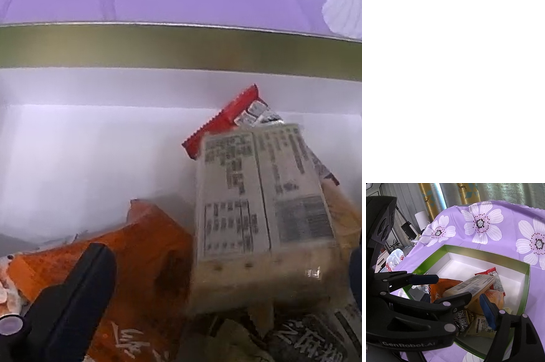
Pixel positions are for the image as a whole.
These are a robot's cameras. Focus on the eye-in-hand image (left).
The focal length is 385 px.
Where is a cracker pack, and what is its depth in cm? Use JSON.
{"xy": [263, 213], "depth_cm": 15.1}
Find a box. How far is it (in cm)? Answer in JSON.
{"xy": [175, 46], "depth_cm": 20.7}
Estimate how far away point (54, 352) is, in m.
0.068
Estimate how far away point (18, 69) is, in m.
0.203
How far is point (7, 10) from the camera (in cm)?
28.7
